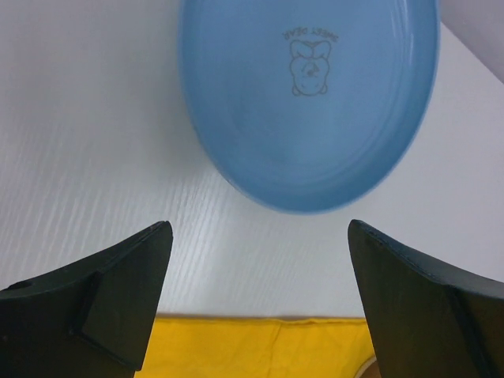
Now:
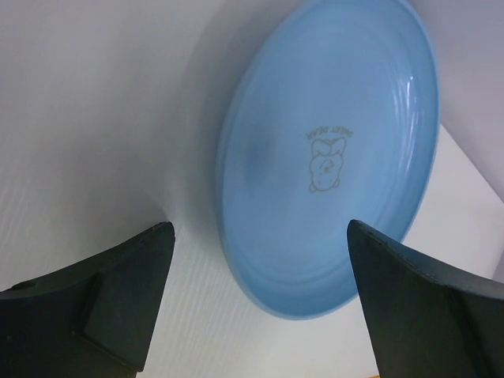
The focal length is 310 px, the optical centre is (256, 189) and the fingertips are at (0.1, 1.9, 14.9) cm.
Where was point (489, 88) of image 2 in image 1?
out of view
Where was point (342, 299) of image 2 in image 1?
[351, 196]
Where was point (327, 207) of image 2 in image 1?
[316, 113]
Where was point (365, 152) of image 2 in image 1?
[354, 58]
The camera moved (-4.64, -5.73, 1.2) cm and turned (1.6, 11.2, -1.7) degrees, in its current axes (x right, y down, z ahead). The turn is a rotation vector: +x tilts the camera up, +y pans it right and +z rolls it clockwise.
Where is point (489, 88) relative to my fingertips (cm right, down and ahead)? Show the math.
Same point in image 1: out of view, so can't triangulate
Depth: about 24.8 cm
Right of the camera: about 18.9 cm
Down from the camera: about -8.2 cm
Offset = (right, down, depth) - fingertips = (18.9, -8.2, 24.8) - (0.1, 1.9, 14.9) = (18.8, -10.1, 9.9) cm
If I closed now, would that point be between the fingertips? no
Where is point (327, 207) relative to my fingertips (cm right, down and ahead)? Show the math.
Same point in image 1: (316, 113)
Lens distortion: small
Corrected for the turn = (316, 113) rotated by (-1.6, -11.2, 1.7) degrees = (257, 124)
Disparity in y = 124 - 207 = -83 px
Pixels from centre = 124 - 189 = -65 px
Depth = (focal length * move down - pixels from centre * move ahead) / disparity = (310 * (-5.73) - (-65) * 1.2) / (-83) = (-1776.3 - (-78)) / (-83) = -1698.3 / (-83) = 20.5 cm
Right of the camera = (x - centre x) * depth / focal length = (327 - 256) * 20.5 / 310 = 4.7 cm
Down from the camera = (y - centre y) * depth / focal length = (207 - 189) * 20.5 / 310 = 1.2 cm
Offset = (right, down, depth) - fingertips = (4.7, 1.2, 20.5) - (0.1, 1.9, 14.9) = (4.6, -0.7, 5.6) cm
If I closed now, would that point be between the fingertips? no
